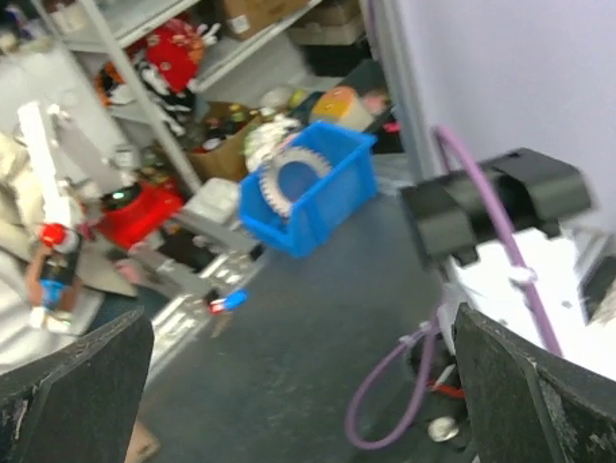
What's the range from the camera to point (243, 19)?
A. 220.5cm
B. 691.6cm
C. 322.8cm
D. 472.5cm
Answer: A. 220.5cm
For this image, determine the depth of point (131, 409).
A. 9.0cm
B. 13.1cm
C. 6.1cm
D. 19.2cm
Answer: B. 13.1cm
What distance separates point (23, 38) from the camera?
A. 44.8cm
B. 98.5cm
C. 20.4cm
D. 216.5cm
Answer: D. 216.5cm
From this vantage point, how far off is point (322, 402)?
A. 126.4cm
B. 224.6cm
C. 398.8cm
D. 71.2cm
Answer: D. 71.2cm
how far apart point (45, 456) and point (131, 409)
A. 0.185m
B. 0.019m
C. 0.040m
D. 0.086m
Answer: C. 0.040m
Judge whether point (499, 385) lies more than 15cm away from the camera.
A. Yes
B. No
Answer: B. No
